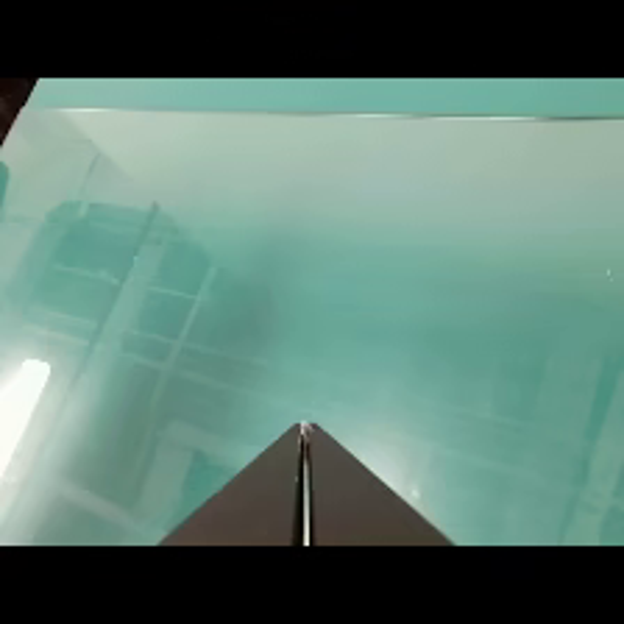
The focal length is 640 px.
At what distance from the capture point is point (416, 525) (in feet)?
0.359

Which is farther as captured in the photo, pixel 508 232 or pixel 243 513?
pixel 508 232

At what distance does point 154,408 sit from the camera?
64.7cm

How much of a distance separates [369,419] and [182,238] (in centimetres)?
31.0

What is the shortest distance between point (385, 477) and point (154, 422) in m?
0.243

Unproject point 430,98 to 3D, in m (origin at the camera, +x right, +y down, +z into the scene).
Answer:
(0.160, -0.249, 0.642)

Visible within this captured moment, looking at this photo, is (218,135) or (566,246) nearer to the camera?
(566,246)

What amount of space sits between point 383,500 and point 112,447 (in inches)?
22.30

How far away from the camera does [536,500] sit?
0.475 meters

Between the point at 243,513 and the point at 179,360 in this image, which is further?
the point at 179,360

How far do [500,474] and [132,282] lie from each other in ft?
1.446

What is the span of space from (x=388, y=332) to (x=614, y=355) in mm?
178

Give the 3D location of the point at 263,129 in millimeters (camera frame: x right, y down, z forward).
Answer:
(-9, -248, 729)

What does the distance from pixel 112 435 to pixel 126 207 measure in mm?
286

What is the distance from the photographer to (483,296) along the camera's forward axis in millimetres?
547

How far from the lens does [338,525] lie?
0.110 meters

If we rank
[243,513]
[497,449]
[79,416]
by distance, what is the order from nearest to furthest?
1. [243,513]
2. [497,449]
3. [79,416]

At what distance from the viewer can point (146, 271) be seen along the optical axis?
72.1 centimetres

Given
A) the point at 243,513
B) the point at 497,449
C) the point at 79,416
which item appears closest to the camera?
the point at 243,513

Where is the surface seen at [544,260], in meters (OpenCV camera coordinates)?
(0.230, -0.072, 0.537)

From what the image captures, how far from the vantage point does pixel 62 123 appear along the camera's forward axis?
89.0 centimetres

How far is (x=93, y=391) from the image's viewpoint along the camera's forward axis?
68.8 cm

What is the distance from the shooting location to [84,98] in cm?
88.9
